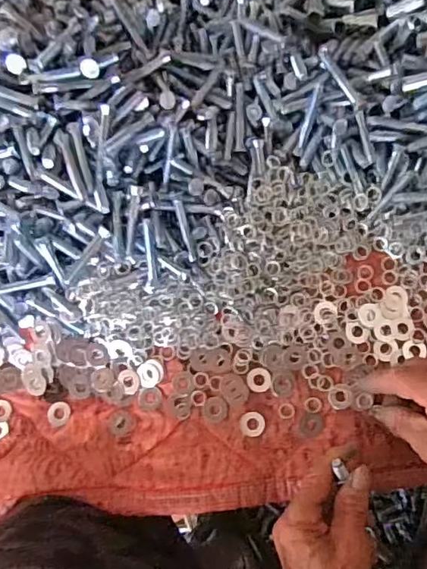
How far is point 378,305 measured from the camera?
18.89 inches

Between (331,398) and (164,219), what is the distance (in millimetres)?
206

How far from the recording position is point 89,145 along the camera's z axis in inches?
19.05

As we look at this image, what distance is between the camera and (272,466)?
45.6 cm

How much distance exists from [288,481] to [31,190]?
1.041ft

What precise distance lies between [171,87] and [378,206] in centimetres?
20.6

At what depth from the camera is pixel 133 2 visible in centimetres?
55.1

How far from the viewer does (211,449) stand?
0.46m

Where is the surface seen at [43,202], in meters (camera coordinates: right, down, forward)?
(-0.136, -0.063, 0.488)

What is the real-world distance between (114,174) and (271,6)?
0.704ft

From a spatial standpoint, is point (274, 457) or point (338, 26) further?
point (338, 26)

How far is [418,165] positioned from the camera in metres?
0.49

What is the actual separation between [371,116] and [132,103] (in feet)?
0.63

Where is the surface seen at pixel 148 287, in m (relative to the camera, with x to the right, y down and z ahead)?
(-0.055, 0.005, 0.492)

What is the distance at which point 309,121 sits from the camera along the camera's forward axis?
492mm

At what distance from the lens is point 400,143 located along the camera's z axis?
18.82 inches

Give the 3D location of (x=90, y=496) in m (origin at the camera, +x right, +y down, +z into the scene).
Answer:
(-0.102, 0.176, 0.455)

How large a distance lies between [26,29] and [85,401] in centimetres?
31.3

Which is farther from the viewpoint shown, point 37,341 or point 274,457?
point 37,341

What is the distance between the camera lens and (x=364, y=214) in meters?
0.49
